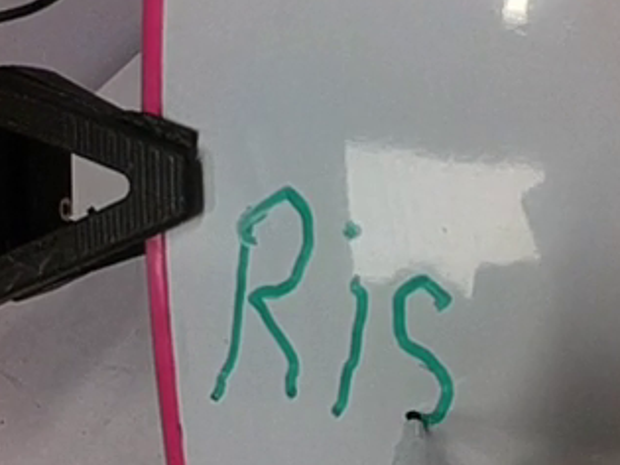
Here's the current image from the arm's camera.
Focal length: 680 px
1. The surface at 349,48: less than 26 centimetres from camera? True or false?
true
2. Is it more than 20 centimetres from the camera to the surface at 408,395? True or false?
false
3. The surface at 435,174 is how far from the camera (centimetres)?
12.6
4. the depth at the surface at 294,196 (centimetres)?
13.9
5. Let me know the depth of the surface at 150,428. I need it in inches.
14.8
